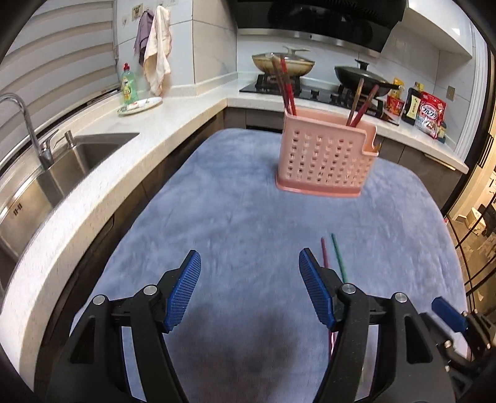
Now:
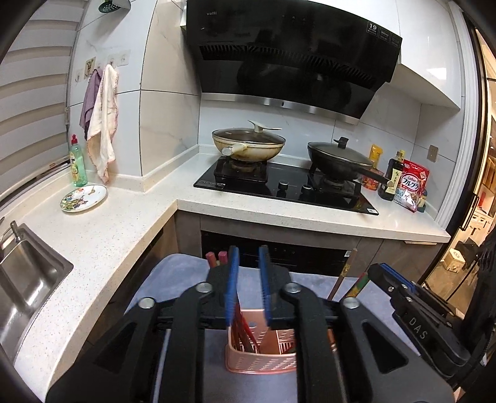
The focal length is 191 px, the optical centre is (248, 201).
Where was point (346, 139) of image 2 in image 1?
[367, 64]
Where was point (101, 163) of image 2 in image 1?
[156, 78]
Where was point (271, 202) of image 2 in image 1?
[306, 101]
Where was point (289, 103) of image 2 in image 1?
[316, 36]
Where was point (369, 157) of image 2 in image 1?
hidden
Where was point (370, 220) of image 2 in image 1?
[392, 127]
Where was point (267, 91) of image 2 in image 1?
[296, 26]
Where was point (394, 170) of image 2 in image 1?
[413, 97]
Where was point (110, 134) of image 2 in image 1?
[165, 54]
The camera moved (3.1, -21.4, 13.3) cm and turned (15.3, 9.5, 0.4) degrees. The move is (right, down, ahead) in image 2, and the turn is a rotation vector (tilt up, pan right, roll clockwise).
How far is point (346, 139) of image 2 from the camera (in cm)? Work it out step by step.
Same point in image 1: (367, 64)
Lens distortion: too large to triangulate
Depth ≈ 73.3 cm
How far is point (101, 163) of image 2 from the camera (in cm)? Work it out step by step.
Same point in image 1: (156, 78)
Lens distortion: too large to triangulate
Depth ≈ 54.1 cm
